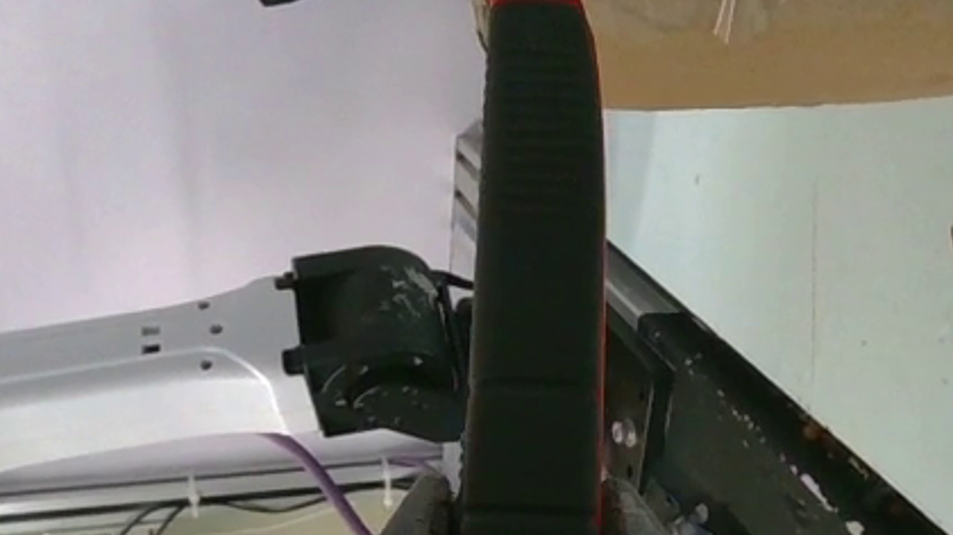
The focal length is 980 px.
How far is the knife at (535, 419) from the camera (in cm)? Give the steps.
Real size ≈ 1.6 cm
Edge pixels: (468, 419), (600, 420)
Apparent size = sqrt((600 - 468)^2 + (420 - 419)^2) = 132 px
Distance = focal length * real size / apparent size = 980 * 1.6 / 132 = 11.9 cm
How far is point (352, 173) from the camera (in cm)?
76.0
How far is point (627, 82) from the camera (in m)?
0.208
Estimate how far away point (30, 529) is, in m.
0.780
